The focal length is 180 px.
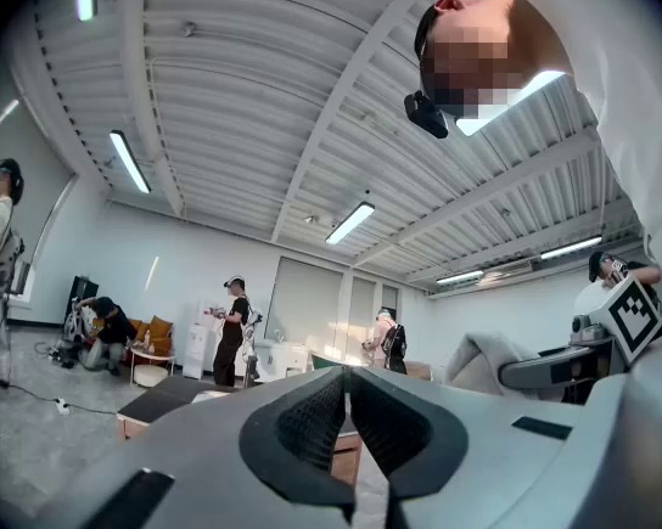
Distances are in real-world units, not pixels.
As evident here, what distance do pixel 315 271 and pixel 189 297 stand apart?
2649 millimetres

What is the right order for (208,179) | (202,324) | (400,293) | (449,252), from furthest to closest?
(400,293), (449,252), (202,324), (208,179)

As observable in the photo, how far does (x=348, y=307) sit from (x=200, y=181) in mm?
3863

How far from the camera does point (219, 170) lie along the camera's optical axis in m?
2.227

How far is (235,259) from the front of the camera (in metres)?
3.490

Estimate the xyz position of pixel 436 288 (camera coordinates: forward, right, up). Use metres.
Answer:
(5.137, 3.275, -0.731)

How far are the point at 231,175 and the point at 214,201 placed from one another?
851 mm

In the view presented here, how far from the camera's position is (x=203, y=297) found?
10.060ft

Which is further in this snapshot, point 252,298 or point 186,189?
point 252,298

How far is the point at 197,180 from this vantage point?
238.8cm

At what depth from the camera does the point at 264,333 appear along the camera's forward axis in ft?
11.176

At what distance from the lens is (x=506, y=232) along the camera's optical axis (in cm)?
244.3

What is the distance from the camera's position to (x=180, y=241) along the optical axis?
10.061 ft

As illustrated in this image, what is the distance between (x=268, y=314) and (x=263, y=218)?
73.16 inches

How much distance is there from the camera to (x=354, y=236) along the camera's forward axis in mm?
3507

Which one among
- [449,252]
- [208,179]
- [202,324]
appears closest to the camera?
[208,179]

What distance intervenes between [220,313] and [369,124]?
272.6 cm

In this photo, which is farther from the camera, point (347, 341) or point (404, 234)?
point (347, 341)

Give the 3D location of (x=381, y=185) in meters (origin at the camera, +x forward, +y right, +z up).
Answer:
(2.214, 0.632, 1.025)

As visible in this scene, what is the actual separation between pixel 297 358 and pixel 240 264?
2.115m

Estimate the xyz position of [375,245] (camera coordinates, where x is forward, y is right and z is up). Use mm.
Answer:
(3703, 911, 410)

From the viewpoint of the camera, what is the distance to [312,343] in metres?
3.768

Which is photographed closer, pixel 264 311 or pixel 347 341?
pixel 264 311
